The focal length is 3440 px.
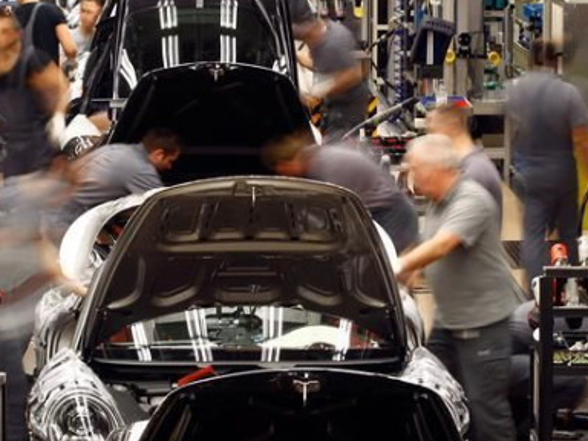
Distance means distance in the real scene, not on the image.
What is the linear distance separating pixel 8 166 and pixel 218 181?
4.62 m

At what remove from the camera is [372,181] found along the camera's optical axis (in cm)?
1587

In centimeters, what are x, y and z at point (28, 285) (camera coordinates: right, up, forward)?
(-113, -28, 1457)

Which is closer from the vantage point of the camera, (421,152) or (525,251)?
(421,152)

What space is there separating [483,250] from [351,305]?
0.70 meters

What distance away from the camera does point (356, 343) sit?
1290cm

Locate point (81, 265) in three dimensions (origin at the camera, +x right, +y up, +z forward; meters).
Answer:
(-0.88, -0.19, 14.33)

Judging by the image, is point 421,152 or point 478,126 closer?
point 421,152

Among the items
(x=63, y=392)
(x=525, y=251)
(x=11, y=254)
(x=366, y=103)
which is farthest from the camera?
(x=366, y=103)

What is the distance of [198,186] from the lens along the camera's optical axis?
44.5ft

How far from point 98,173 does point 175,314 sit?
2.50 m

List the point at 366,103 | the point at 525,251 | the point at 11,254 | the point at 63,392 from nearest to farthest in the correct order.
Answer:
the point at 63,392, the point at 11,254, the point at 525,251, the point at 366,103

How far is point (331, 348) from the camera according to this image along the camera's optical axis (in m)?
12.8

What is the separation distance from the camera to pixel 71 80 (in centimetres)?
2282

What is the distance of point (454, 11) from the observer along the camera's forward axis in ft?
81.0

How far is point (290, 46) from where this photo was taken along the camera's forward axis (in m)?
20.6

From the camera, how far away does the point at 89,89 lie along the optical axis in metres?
21.0

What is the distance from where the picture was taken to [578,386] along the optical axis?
48.3ft

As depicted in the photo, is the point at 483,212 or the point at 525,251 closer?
the point at 483,212

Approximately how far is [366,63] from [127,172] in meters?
10.4

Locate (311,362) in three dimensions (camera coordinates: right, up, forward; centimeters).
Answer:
(7, -52, 1271)

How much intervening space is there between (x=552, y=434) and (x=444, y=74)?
37.0 feet

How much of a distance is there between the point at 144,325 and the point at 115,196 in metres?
2.57
